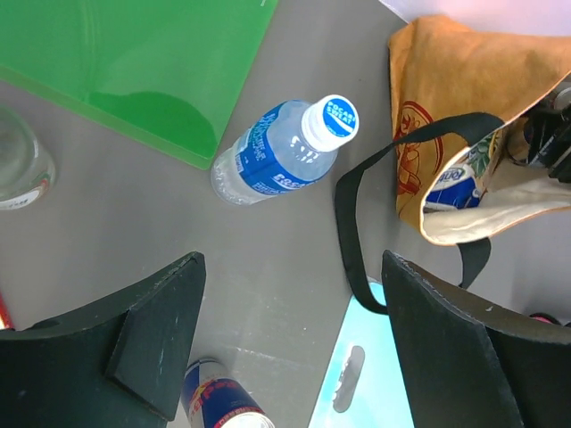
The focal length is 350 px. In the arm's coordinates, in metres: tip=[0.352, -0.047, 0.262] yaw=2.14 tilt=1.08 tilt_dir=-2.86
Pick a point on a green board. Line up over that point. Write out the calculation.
Green board: at (153, 69)
Going straight down, the gripper lands at: (185, 262)
Offset right in the image ≈ -0.044 m
Offset up in the image ≈ 0.199 m
Image right, in the arm's axes = (cos(yaw), sin(yaw)) = (cos(2.14), sin(2.14)) = (-0.539, 0.842)
Image up, in the arm's axes = (-sin(yaw), cos(yaw)) = (-0.842, -0.539)
Move = offset right * image right + offset up * image up = -0.044 * (-0.539, 0.842) + 0.199 * (-0.842, -0.539) = (-0.144, -0.144) m
New position = tip + move = (0.352, -0.047) + (-0.144, -0.144) = (0.208, -0.191) m
Length of the move = sqrt((-0.144)^2 + (-0.144)^2) = 0.204 m
Lined up already (within 0.02 m)? 0.204 >= 0.02, so no
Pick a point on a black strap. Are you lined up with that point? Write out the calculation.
Black strap: at (473, 127)
Going straight down, the gripper lands at: (185, 262)
Offset right in the image ≈ 0.187 m
Offset up in the image ≈ 0.109 m
Image right, in the arm's axes = (cos(yaw), sin(yaw)) = (cos(2.14), sin(2.14)) = (-0.539, 0.842)
Image up, in the arm's axes = (-sin(yaw), cos(yaw)) = (-0.842, -0.539)
Move = offset right * image right + offset up * image up = 0.187 * (-0.539, 0.842) + 0.109 * (-0.842, -0.539) = (-0.193, 0.099) m
New position = tip + move = (0.352, -0.047) + (-0.193, 0.099) = (0.159, 0.052) m
Length of the move = sqrt((-0.193)^2 + 0.099^2) = 0.217 m
Lined up (within 0.02 m)? 0.217 >= 0.02, so no
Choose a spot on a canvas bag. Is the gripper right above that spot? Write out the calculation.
Canvas bag: at (462, 82)
Going straight down, the gripper lands at: (185, 262)
Offset right in the image ≈ 0.233 m
Offset up in the image ≈ 0.179 m
Image right, in the arm's axes = (cos(yaw), sin(yaw)) = (cos(2.14), sin(2.14)) = (-0.539, 0.842)
Image up, in the arm's axes = (-sin(yaw), cos(yaw)) = (-0.842, -0.539)
Move = offset right * image right + offset up * image up = 0.233 * (-0.539, 0.842) + 0.179 * (-0.842, -0.539) = (-0.276, 0.100) m
New position = tip + move = (0.352, -0.047) + (-0.276, 0.100) = (0.076, 0.053) m
Length of the move = sqrt((-0.276)^2 + 0.100^2) = 0.294 m
Lined up (within 0.02 m)? 0.294 >= 0.02, so no
